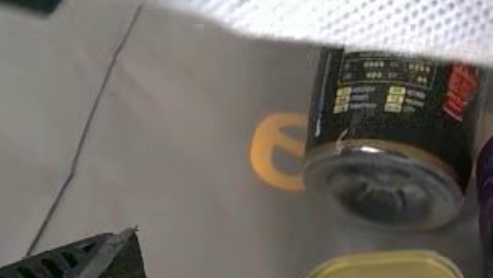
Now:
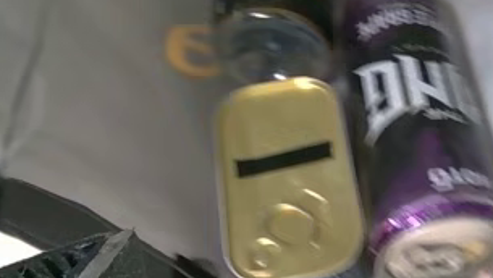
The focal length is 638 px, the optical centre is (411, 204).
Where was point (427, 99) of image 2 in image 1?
out of view
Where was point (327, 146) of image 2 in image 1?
out of view
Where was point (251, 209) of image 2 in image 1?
out of view
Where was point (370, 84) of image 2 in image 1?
out of view
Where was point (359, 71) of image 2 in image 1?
out of view
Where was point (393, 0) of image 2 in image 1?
out of view
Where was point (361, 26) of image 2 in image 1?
out of view
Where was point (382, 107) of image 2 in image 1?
out of view
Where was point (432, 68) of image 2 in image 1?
out of view
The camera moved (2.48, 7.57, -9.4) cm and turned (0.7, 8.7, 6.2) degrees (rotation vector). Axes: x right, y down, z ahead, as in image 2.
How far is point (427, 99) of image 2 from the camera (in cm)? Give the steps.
In image 1: out of view, so can't triangulate
Depth by eye ≈ 25.9 cm
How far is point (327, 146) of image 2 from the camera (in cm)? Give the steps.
In image 1: out of view, so can't triangulate
Depth by eye ≈ 27.6 cm
